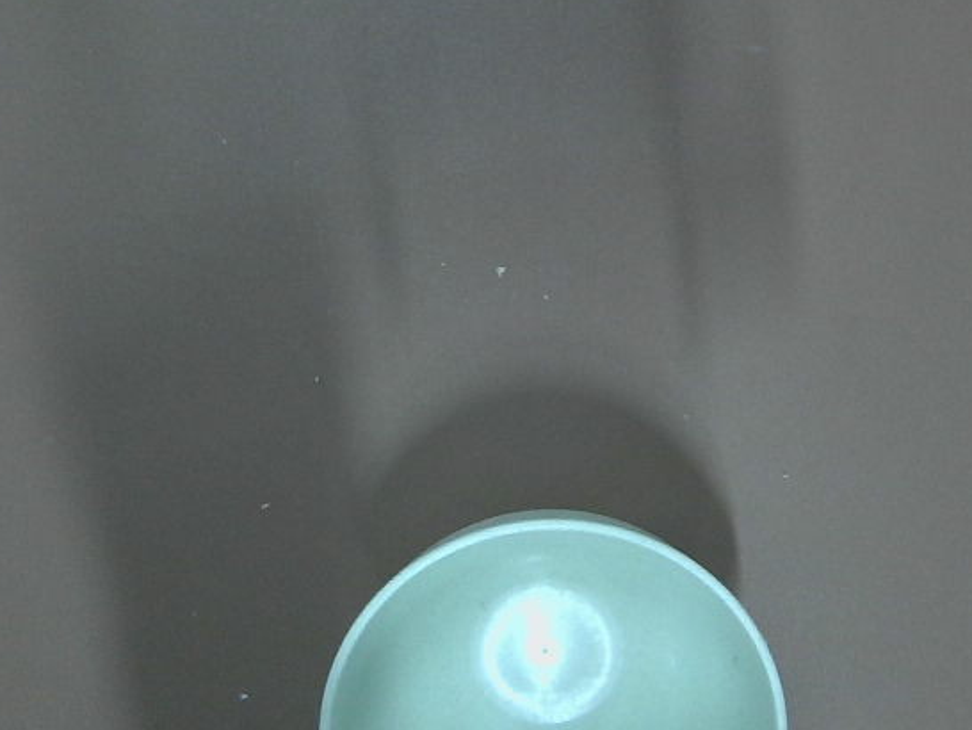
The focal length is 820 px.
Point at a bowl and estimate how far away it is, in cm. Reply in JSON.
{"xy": [545, 640], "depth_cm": 28.4}
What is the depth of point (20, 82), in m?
0.27
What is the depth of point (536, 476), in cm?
28.5
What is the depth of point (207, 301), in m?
0.28
